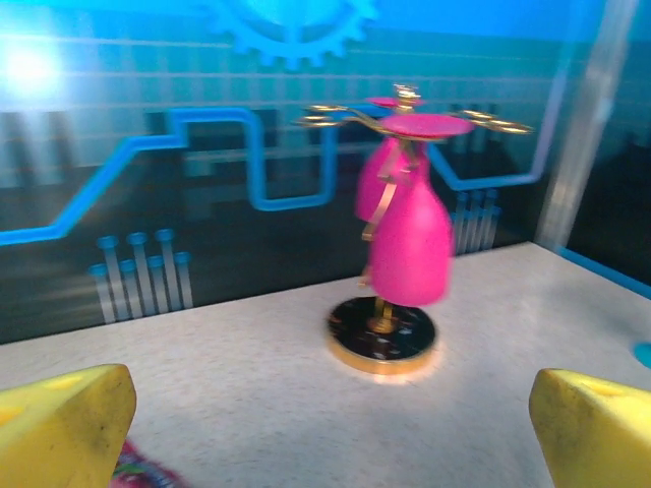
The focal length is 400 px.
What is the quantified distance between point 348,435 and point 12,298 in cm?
46.8

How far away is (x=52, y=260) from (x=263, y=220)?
290 millimetres

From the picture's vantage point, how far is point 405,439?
41.1 centimetres

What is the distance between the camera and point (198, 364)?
0.51 metres

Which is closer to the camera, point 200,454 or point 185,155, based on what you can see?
point 200,454

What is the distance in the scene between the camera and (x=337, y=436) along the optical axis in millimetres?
412

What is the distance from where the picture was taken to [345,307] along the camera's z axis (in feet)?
1.95

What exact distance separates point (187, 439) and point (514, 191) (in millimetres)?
739

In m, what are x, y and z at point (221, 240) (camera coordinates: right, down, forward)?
(-0.159, -0.005, 0.603)

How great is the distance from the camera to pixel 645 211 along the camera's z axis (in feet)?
2.38

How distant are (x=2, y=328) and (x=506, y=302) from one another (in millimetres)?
747

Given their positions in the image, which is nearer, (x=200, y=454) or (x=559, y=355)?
(x=200, y=454)

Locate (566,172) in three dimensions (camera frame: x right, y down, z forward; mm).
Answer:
(507, -150, 828)

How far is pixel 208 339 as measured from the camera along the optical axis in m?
0.55

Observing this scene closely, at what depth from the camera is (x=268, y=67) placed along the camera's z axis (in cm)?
53.4

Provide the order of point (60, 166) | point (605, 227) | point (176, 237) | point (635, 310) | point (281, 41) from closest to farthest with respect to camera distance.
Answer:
point (60, 166), point (281, 41), point (176, 237), point (635, 310), point (605, 227)

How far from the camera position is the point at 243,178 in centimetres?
58.0

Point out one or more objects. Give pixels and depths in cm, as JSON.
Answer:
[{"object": "pink goblet", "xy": [405, 229], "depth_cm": 36.4}]
